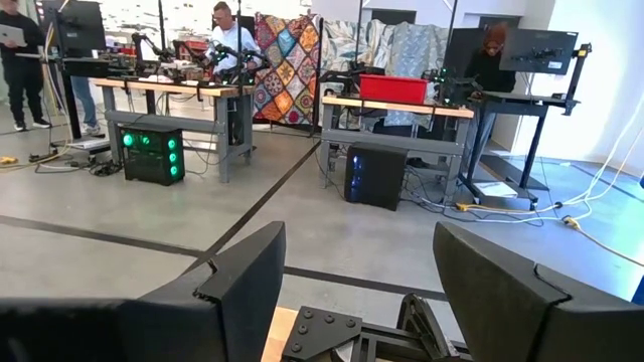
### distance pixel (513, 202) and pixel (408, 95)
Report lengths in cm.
139.3 centimeters

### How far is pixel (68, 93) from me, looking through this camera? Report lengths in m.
3.243 meters

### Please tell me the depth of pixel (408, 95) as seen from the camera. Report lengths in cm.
262.9 centimeters

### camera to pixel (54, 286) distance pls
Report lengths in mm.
1571 millimeters

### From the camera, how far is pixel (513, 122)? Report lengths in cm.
509.7 centimeters

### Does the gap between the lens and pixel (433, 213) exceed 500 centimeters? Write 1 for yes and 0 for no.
0

